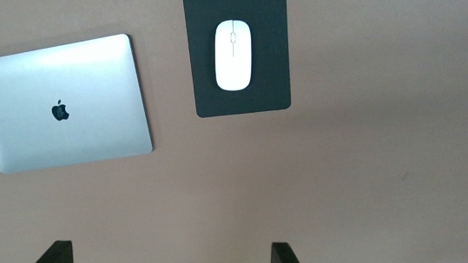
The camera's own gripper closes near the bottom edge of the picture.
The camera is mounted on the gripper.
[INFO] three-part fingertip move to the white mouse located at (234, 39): 7 cm to the right, 18 cm up, 38 cm forward
